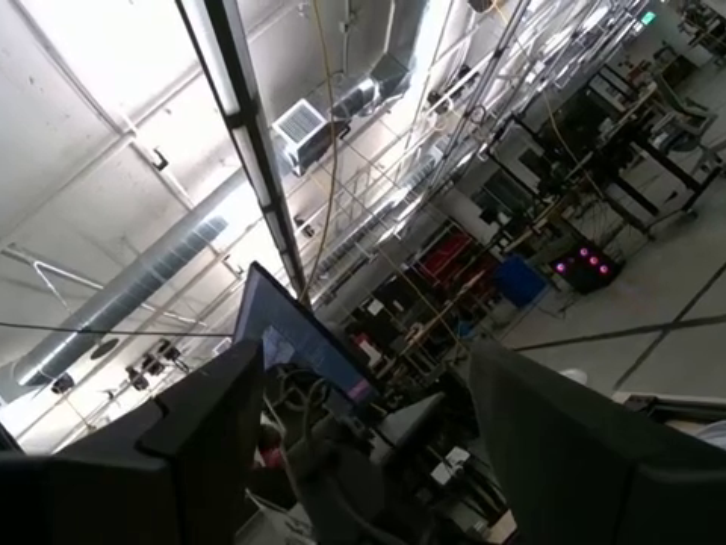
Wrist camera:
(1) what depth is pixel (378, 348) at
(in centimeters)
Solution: 522.6 cm.
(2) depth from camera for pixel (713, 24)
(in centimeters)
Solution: 533.0 cm.
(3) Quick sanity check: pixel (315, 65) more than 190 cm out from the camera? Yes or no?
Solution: Yes.
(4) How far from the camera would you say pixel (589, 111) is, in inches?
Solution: 195.1 in.
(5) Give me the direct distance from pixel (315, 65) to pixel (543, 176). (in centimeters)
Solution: 268.9 cm.
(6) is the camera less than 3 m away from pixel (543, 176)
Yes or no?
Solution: No.
